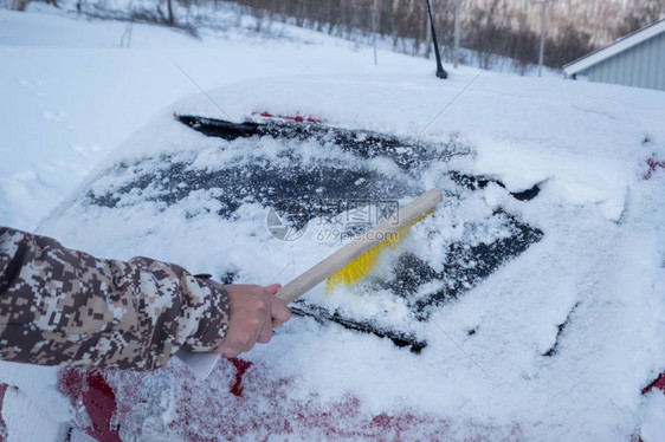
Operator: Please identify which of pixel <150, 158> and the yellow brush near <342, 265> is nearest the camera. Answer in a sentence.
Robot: In the comparison between pixel <150, 158> and the yellow brush near <342, 265>, the closer to the camera is the yellow brush near <342, 265>.
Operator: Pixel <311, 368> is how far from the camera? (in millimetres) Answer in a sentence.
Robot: The range from the camera to pixel <311, 368> is 809mm.
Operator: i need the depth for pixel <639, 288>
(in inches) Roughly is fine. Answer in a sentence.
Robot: Relative to the camera, pixel <639, 288> sits at a depth of 32in.
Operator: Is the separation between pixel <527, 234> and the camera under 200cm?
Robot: Yes
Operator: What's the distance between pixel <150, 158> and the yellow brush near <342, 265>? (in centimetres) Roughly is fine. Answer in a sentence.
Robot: Pixel <150, 158> and the yellow brush near <342, 265> are 42cm apart.
